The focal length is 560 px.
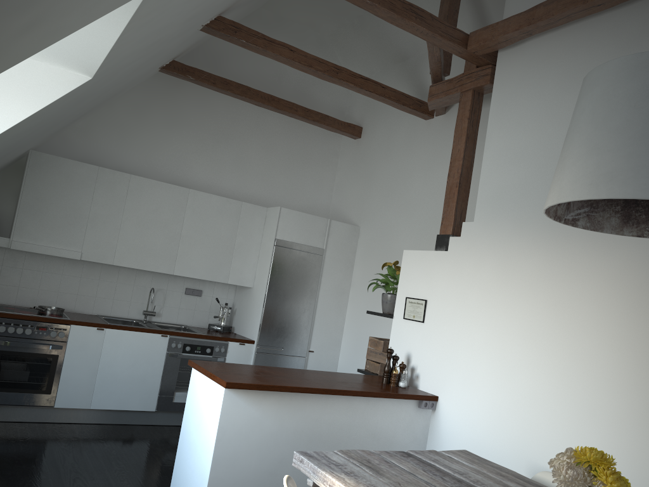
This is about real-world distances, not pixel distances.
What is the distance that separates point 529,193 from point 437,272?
0.97m

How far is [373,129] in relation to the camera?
6.74 metres

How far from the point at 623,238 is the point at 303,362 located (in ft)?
12.5

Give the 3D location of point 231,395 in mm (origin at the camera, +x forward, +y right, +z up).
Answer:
(3357, -555, -907)

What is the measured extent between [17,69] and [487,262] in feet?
10.6

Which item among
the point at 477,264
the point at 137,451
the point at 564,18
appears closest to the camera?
the point at 564,18

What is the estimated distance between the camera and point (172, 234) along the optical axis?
5743mm

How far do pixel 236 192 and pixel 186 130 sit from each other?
894 mm

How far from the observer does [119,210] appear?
216 inches

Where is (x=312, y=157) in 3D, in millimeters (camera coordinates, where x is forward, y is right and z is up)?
(7111, -148, 1087)

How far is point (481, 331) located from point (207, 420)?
193cm

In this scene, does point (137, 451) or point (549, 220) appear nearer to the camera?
point (549, 220)

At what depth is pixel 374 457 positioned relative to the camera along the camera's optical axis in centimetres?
270

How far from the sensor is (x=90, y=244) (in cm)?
534

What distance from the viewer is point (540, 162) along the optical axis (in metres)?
3.75

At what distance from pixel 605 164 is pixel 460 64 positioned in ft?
13.6

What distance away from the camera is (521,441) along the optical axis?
3.47 meters

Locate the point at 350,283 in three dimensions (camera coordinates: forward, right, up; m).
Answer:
(6.52, 0.31, -0.46)

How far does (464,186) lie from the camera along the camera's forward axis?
4.46 meters

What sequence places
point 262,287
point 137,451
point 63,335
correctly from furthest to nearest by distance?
point 262,287, point 63,335, point 137,451

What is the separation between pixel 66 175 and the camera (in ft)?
17.2

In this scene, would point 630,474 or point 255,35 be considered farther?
point 255,35
